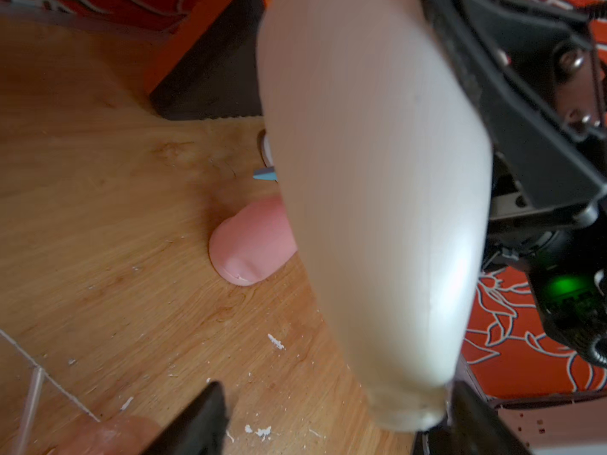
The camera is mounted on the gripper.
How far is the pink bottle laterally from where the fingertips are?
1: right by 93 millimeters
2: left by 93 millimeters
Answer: 2
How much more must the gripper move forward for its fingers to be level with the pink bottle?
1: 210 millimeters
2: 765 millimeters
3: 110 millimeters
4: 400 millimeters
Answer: 1
